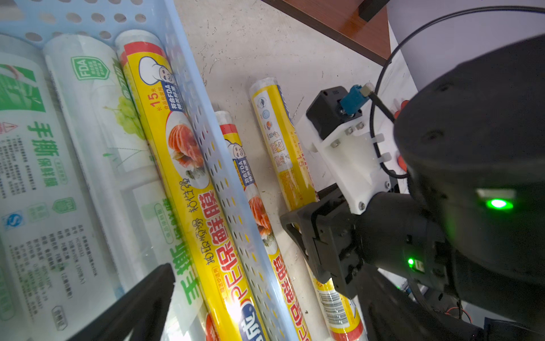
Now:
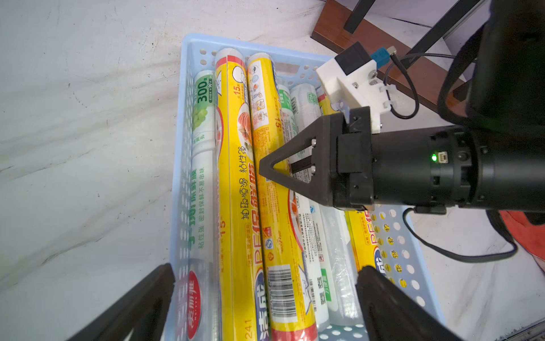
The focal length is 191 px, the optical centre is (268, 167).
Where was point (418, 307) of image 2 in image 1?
on the gripper
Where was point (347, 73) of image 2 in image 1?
moved
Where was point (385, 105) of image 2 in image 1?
moved
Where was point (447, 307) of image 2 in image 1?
hidden
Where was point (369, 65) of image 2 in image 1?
moved
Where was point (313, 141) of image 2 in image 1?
moved
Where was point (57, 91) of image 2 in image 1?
out of view
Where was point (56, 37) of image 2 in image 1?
out of view
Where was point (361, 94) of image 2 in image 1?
moved
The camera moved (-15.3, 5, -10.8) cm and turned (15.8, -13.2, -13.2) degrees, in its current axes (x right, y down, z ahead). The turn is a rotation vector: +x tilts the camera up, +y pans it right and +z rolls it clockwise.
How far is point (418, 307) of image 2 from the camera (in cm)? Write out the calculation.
Same point in image 1: it moves with the camera, so can't triangulate
Depth: about 6.9 cm
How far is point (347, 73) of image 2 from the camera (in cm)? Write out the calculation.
Same point in image 1: it moved, so can't triangulate
Depth: about 17.9 cm
